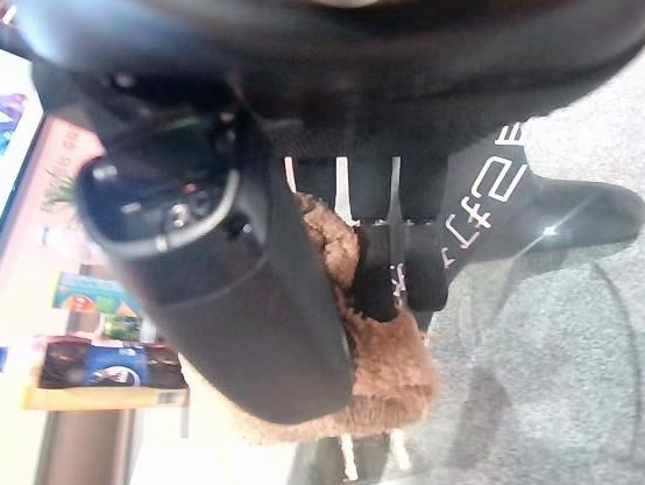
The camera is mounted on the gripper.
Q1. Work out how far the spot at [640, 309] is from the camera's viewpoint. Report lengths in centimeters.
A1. approx. 38.1 centimeters

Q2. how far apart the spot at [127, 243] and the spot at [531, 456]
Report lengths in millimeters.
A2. approx. 567 millimeters

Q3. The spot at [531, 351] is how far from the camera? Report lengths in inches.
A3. approx. 18.5 inches

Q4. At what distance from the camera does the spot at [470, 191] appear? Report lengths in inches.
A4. approx. 8.0 inches

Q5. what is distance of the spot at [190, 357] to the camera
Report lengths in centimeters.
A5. approx. 7.5 centimeters

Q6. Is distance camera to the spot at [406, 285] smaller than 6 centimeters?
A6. no

